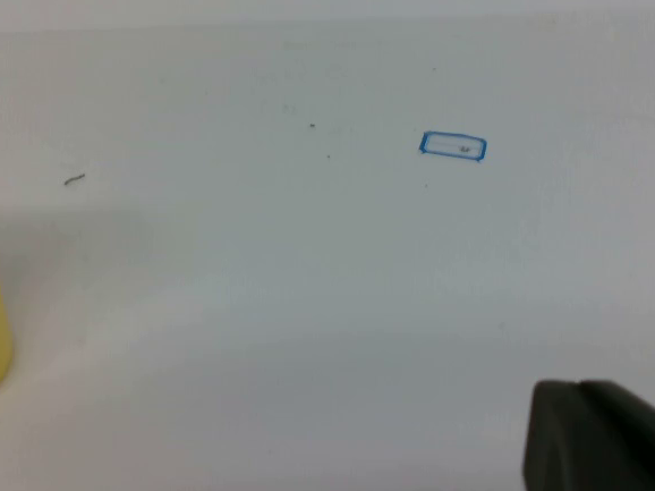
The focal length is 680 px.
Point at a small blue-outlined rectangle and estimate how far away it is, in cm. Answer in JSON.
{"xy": [453, 145], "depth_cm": 38.7}
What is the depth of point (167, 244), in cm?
33.5
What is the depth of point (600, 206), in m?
0.35
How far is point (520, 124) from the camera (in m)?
0.40
